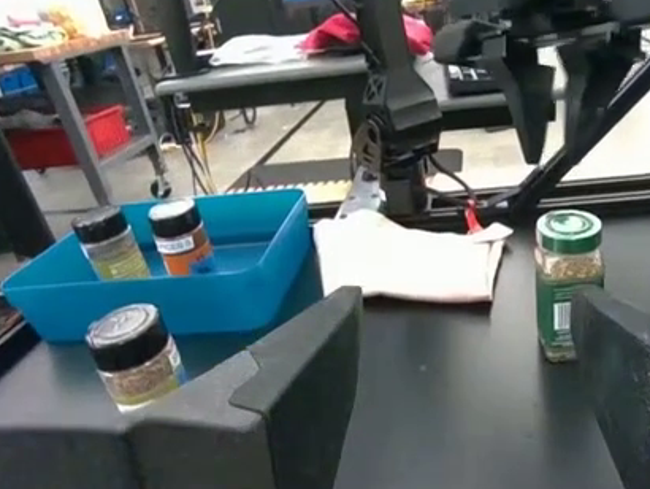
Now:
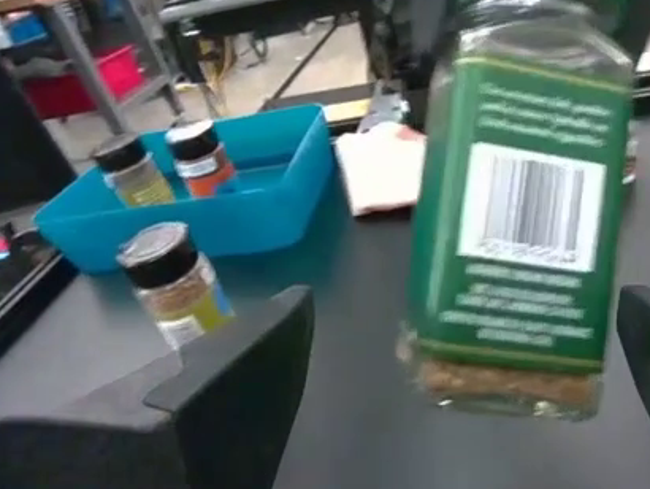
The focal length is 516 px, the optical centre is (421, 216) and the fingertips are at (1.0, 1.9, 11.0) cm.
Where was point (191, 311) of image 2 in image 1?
[152, 396]
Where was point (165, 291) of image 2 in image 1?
[130, 374]
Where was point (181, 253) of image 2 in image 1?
[150, 336]
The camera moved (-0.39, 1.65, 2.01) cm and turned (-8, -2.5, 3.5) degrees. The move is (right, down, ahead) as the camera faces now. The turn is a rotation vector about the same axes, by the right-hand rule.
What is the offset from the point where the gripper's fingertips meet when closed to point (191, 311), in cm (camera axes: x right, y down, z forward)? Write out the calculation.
Match in image 1: (152, 396)
Lens distortion: small
Without the rotation = (152, 396) rotated by (8, 2.5, -3.5) degrees = (198, 330)
Parallax in y = 330 - 311 = 19 px
Pixels from centre = 330 - 216 = 114 px
Depth = (focal length · move down - pixels from centre · move ahead) / parallax = (516 · 1.65 - 114 · 2.01) / 19 = (851.4 - 229.14) / 19 = 622.26 / 19 = 32.8 cm
Right of the camera = (x - centre x) · depth / focal length = (191 - 421) · 32.8 / 516 = -14.6 cm
Down from the camera = (y - centre y) · depth / focal length = (311 - 216) · 32.8 / 516 = 6.0 cm
Offset = (right, down, depth) - fingertips = (-14.6, 6.0, 32.8) - (1.0, 1.9, 11.0) = (-15.6, 4.1, 21.8) cm
Would closing now pinch that exact spot? no
